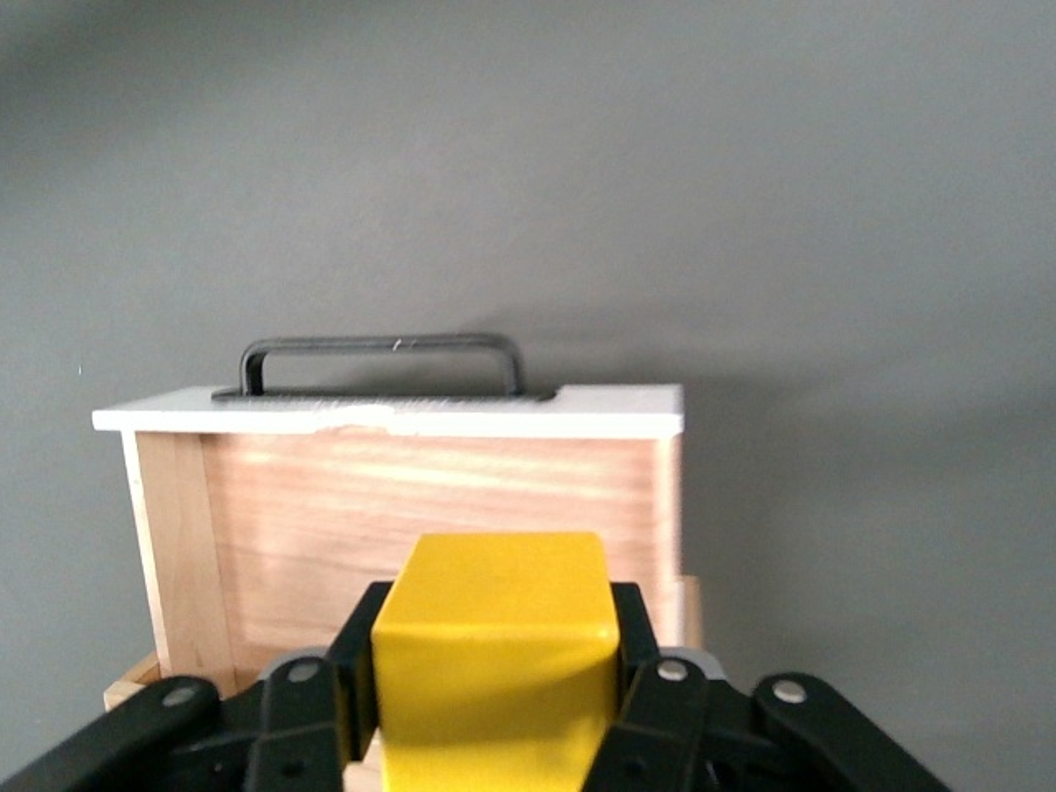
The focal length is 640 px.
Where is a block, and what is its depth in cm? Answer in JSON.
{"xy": [497, 631], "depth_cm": 12.7}
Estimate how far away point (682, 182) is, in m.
0.42
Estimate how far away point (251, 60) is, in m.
0.45
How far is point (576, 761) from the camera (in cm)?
13.0
